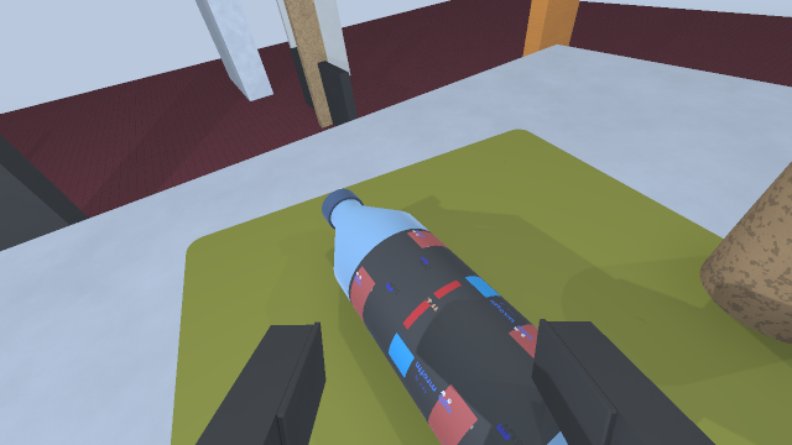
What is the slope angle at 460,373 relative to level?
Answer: 30 deg
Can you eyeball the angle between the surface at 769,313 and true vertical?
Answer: 1 deg
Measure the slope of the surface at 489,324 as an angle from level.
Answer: 10 deg
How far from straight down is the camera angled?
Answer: 47 deg
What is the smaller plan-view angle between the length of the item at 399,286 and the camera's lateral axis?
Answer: 57 deg
